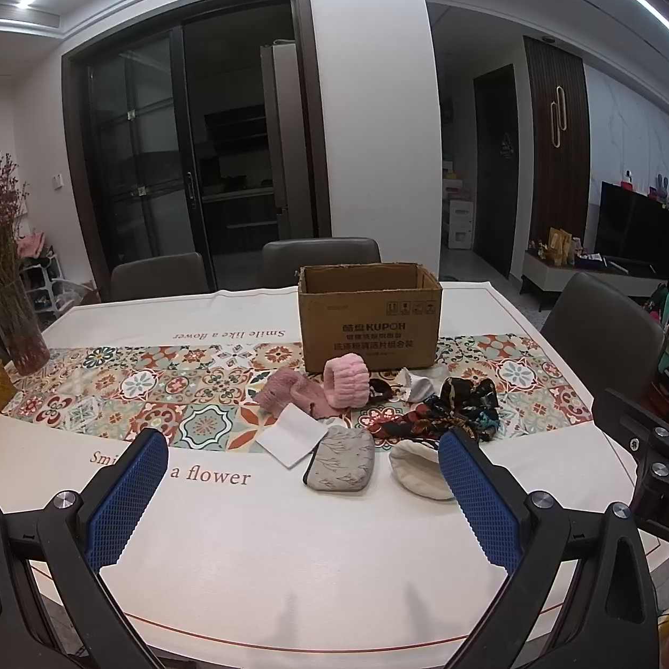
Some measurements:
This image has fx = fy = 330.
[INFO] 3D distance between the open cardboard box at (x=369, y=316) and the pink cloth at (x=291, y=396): 6.9 inches
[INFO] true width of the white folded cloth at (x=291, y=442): 3.1 inches
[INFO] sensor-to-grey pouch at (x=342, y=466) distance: 15.3 inches
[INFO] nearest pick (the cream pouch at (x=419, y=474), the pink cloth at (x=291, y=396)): The cream pouch
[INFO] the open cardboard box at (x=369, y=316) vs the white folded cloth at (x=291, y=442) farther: The open cardboard box
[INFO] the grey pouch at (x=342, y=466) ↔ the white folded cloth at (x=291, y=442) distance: 3.5 inches
